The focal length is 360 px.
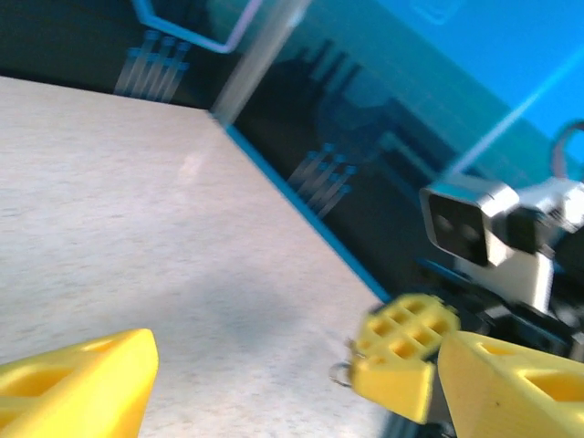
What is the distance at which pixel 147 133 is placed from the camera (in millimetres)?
630

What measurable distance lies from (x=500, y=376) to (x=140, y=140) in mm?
631

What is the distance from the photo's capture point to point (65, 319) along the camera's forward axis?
320mm

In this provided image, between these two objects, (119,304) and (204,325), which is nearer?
(119,304)

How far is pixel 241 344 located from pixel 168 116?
0.51m

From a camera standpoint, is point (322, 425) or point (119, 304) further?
point (322, 425)

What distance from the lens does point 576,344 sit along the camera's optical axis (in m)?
0.17

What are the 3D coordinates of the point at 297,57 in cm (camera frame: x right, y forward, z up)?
(1.4, 80.3, 36.5)

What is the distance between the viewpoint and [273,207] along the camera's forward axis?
71.8 centimetres

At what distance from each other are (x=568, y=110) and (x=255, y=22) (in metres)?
0.62

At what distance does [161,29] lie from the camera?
64.2 centimetres

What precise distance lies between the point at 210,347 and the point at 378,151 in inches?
20.61

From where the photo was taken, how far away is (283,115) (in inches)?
33.20

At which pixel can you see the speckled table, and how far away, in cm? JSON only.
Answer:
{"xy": [138, 229], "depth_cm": 45.4}

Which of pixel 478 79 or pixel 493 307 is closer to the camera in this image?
pixel 493 307

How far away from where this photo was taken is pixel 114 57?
618 mm

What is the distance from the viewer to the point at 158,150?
0.61m

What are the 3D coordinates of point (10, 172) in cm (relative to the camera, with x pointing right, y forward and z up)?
(-31.9, 39.8, 5.3)
